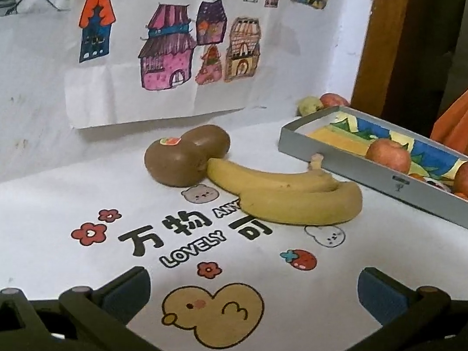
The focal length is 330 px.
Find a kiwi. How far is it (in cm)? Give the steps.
Position in the image: (176, 163)
Opposite edges: (144, 162), (206, 162)
Apparent size = 206 − 144 = 62 px
Real size ≈ 6.5 cm
Distance = focal length × real size ÷ apparent size = 330 × 6.5 ÷ 62 = 34.6 cm
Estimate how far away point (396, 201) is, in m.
0.398
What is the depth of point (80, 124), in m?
0.316
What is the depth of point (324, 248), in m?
0.290
